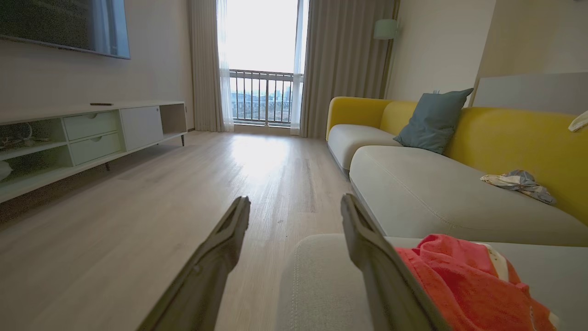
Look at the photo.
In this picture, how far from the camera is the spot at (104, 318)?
0.65 m

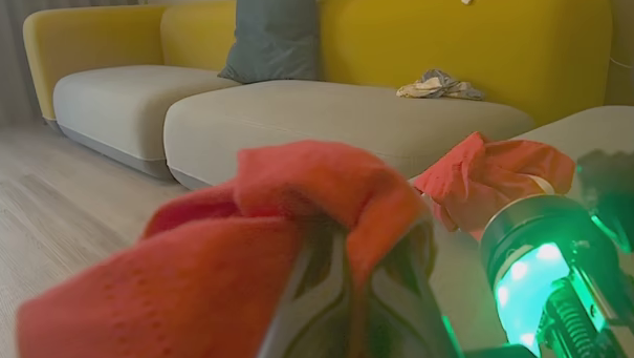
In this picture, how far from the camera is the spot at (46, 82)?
2.68 m

